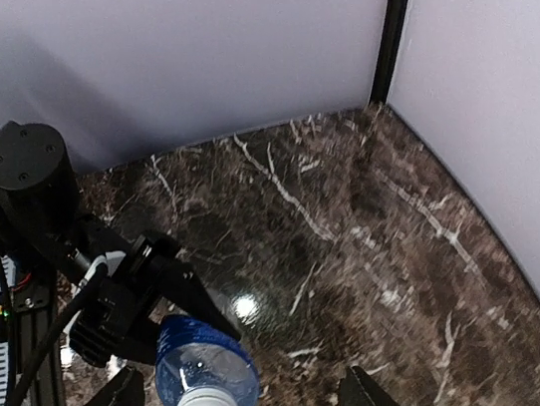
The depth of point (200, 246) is 19.3 inches.
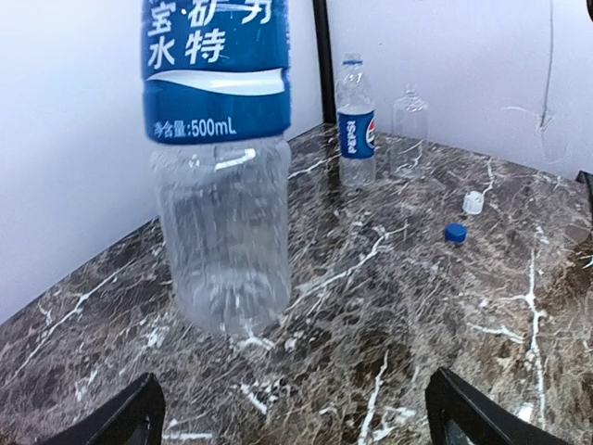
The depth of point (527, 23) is 18.0 inches.
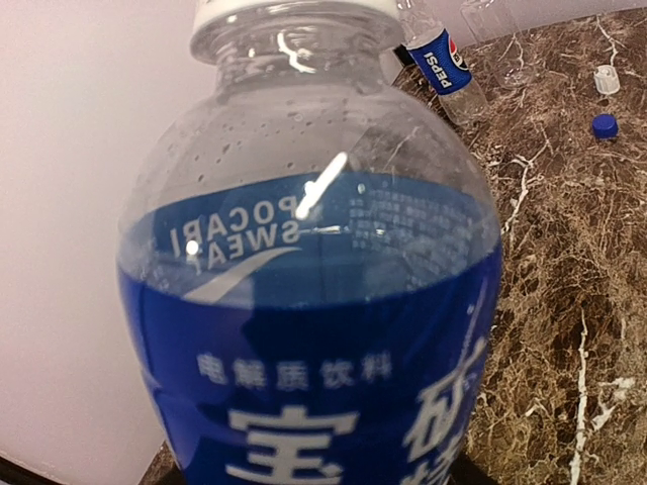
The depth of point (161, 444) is 19.5 inches.
